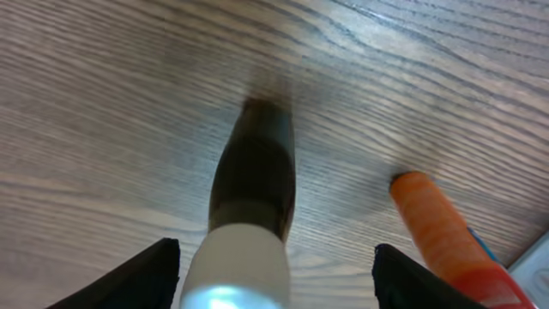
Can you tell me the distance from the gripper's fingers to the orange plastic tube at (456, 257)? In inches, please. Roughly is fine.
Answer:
From the fingertips, the distance to the orange plastic tube at (456, 257) comes to 3 in.
